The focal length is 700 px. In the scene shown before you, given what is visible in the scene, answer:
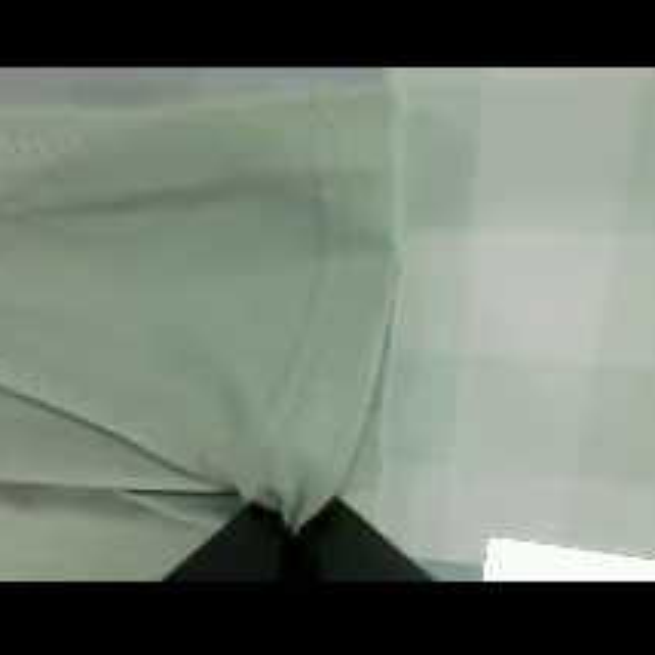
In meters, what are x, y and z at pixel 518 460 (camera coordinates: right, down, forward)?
(0.063, 0.044, 0.232)

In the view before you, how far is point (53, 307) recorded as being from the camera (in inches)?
9.32

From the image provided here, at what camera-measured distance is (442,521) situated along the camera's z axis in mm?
246

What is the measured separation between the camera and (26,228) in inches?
9.05

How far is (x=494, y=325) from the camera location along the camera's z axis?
220 mm

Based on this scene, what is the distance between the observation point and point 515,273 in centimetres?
21.4

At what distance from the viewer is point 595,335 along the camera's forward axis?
0.217 m

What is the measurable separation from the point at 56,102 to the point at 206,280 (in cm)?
7.0

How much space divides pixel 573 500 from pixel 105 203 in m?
0.181

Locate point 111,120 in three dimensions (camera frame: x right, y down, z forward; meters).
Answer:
(-0.065, -0.062, 0.212)

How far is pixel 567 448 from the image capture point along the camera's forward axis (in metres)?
0.228

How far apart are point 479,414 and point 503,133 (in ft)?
0.287

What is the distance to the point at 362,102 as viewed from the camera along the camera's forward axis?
204 millimetres

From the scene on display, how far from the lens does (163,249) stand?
23.0 cm

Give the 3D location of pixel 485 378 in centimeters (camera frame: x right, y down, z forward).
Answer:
(5.0, 1.6, 22.6)

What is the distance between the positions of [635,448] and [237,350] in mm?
131

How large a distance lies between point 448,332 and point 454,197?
42mm
